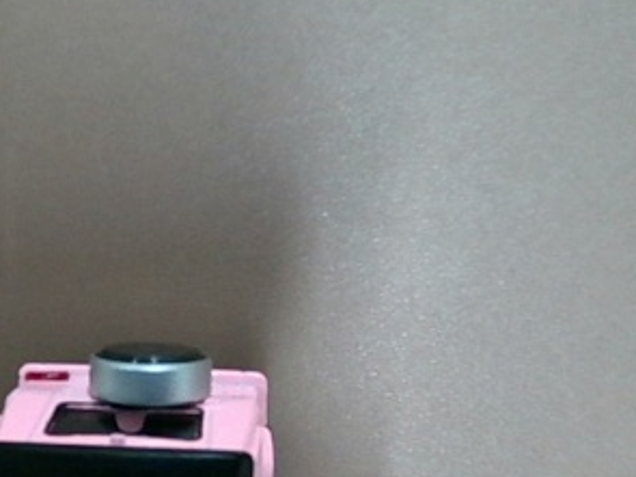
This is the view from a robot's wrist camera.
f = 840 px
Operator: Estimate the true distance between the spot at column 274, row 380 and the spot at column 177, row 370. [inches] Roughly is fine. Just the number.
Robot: 2
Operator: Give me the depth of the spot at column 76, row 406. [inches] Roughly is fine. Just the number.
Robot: 5
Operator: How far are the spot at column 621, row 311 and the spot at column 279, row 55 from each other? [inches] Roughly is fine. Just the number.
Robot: 3
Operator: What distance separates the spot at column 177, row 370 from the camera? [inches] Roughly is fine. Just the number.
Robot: 5
